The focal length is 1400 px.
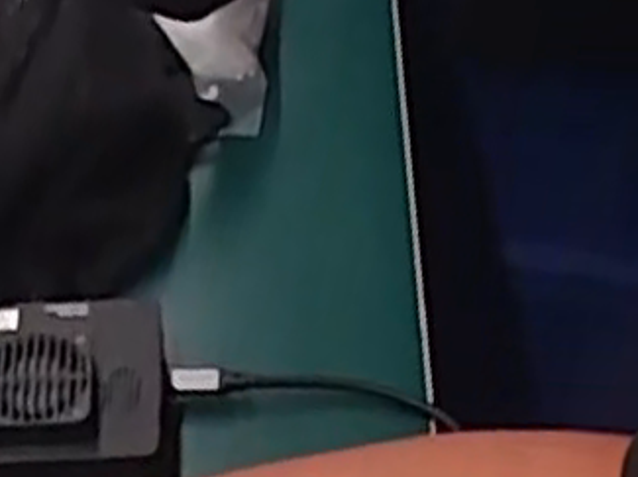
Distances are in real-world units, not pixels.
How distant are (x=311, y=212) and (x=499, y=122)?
0.452 metres

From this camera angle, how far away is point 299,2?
26.63 inches

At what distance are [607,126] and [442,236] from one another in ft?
0.513

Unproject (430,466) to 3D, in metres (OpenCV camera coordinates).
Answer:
(0.032, 0.066, 0.406)

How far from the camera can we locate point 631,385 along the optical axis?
1274 mm

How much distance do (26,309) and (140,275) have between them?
0.068 m

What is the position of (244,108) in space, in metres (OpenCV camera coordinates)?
(-0.033, -0.057, 0.621)

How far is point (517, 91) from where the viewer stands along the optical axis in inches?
40.80

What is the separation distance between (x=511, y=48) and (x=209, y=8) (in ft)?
1.391

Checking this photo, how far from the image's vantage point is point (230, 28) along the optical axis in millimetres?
608

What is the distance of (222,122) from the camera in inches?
24.16

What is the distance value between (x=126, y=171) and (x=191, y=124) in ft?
0.155

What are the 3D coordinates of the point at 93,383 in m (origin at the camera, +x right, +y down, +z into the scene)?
(-0.079, 0.051, 0.486)

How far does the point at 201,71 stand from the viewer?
0.611 metres

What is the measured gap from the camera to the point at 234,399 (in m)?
0.527

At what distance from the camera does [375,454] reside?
41.1 centimetres

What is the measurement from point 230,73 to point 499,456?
264 mm

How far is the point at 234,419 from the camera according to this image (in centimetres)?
53.0
